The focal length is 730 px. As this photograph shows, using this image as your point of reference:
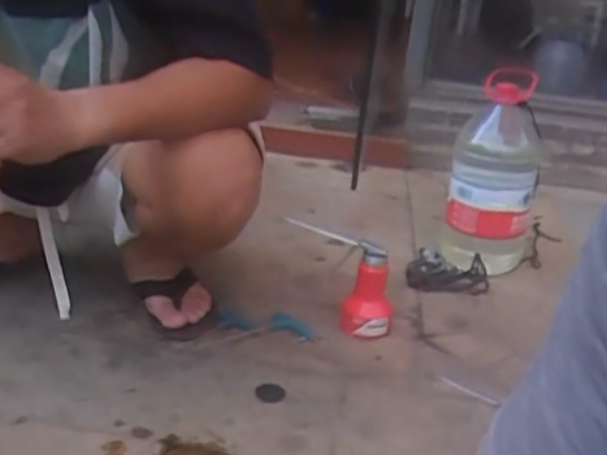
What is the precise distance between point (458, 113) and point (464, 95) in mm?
72

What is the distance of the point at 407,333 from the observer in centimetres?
112.1

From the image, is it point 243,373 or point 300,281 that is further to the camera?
point 300,281

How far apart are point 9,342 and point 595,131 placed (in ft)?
4.807

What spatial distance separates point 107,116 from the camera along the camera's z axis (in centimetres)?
70.2

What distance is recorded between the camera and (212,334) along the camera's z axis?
102.5 centimetres

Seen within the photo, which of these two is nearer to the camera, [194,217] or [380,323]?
[194,217]

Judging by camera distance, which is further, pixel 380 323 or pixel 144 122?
pixel 380 323

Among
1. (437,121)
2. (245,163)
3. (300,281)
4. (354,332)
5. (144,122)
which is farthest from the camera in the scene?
(437,121)

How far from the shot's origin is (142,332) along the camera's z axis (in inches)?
40.26

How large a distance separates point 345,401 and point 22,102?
0.568 meters

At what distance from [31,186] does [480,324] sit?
26.94 inches

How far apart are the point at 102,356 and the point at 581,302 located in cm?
79.2

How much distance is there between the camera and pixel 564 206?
5.407 ft

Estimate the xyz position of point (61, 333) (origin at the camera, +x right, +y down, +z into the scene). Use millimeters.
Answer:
(-330, 145, 1005)

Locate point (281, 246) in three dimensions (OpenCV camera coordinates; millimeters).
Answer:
(-38, 33, 1279)

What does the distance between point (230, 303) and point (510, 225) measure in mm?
535

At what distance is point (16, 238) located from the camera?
1.082 meters

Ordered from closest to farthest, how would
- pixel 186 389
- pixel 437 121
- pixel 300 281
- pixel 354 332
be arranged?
pixel 186 389 → pixel 354 332 → pixel 300 281 → pixel 437 121

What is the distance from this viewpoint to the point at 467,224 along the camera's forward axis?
51.72 inches

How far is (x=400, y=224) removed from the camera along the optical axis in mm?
1568

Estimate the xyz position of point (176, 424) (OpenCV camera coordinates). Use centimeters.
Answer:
(-15.1, 23.3, 87.1)

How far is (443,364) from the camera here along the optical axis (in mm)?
1049
